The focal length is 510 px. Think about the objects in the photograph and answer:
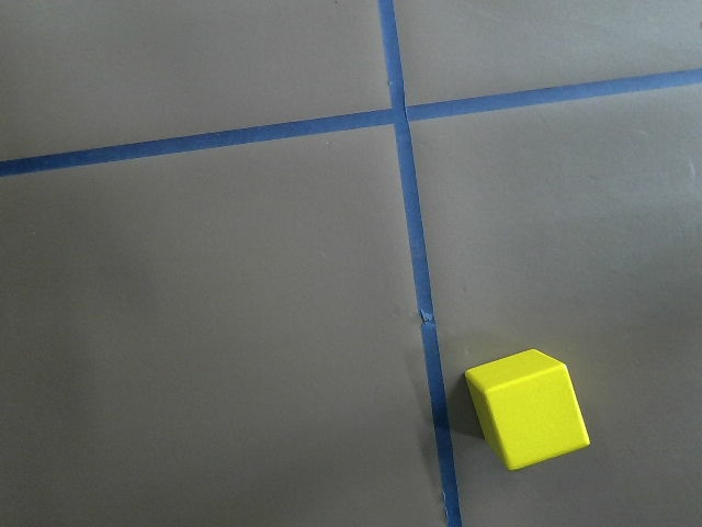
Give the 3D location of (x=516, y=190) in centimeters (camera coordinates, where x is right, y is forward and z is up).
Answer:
(10.7, 33.3, 5.0)

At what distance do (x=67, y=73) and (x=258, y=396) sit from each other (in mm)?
244

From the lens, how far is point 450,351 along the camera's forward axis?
0.334 m

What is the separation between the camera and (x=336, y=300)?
333mm

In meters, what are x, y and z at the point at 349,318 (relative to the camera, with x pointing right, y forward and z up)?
(-0.001, 0.333, -0.034)

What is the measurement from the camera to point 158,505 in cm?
33.4

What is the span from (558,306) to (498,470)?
0.114 metres

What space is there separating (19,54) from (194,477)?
0.979 ft

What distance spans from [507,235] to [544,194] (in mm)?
36

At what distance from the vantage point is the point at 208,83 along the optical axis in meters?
0.331

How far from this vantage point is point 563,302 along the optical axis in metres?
0.334

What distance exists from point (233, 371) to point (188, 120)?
0.544 ft

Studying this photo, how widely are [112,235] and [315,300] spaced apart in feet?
0.454

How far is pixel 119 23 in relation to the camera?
330 millimetres

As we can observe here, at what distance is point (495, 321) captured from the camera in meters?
0.334

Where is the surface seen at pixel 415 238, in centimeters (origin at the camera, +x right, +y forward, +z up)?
(4.2, 33.3, 1.8)

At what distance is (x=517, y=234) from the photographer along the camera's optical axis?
0.333m

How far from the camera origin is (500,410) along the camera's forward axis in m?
0.286
